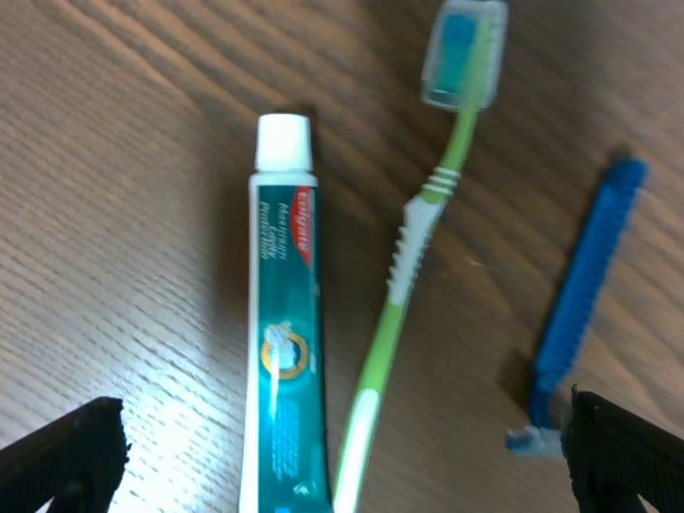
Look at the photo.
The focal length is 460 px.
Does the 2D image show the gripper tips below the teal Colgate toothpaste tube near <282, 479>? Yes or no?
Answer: No.
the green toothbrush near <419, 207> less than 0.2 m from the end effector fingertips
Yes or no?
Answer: Yes.
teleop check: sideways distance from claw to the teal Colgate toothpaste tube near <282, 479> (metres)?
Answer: Left by 0.018 m.
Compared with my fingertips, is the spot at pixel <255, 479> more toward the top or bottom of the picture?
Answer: Bottom.
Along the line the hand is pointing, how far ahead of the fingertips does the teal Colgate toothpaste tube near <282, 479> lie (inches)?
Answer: 1.5 in.
